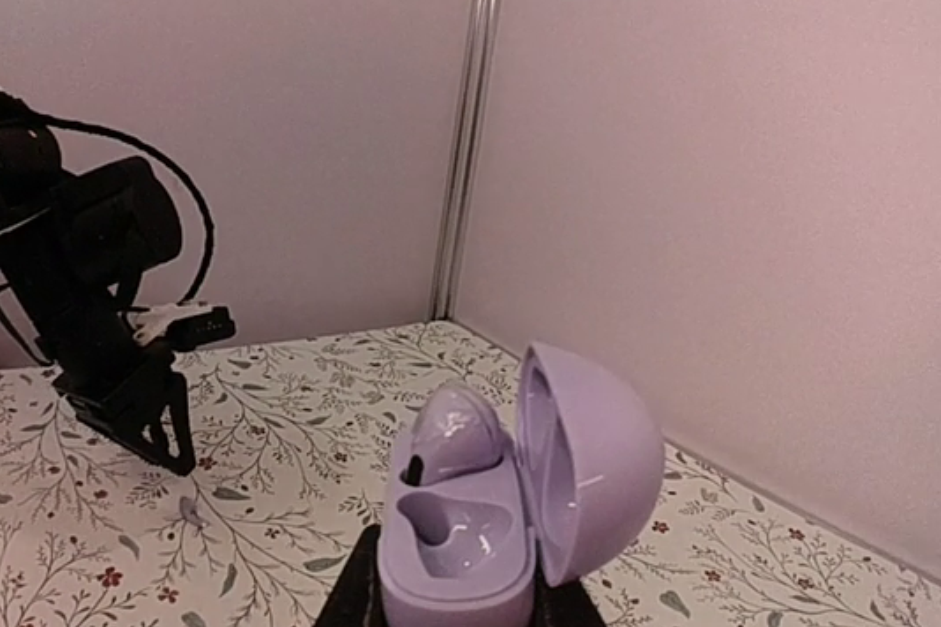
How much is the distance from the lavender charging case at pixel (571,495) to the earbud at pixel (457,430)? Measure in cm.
2.2 centimetres.

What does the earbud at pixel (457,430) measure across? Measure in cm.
1.4 centimetres.

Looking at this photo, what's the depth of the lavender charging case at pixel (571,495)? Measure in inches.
2.7 inches.

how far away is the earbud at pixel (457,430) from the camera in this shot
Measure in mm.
85 millimetres.

